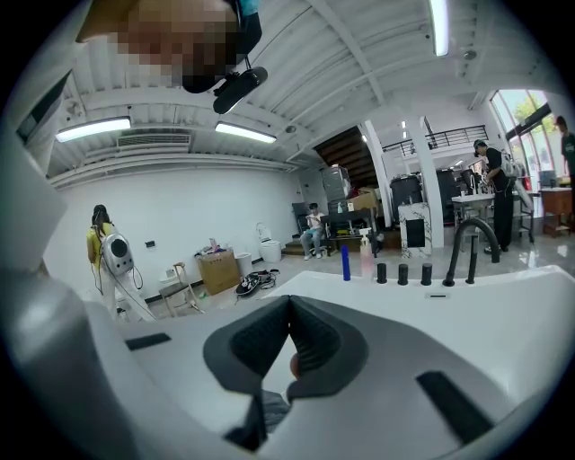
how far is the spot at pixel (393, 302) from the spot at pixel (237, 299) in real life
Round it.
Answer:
It comes to 1.92 meters.
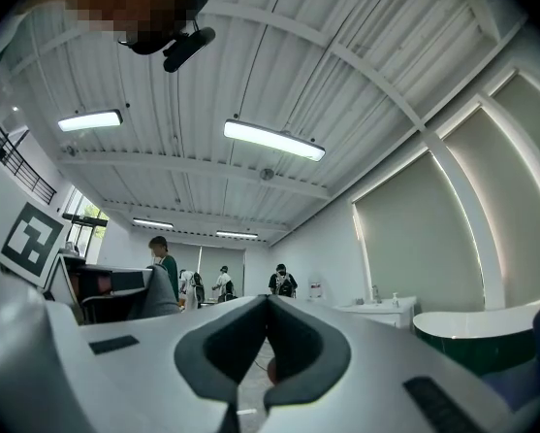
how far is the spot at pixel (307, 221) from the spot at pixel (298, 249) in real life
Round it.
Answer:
It comes to 0.84 meters.
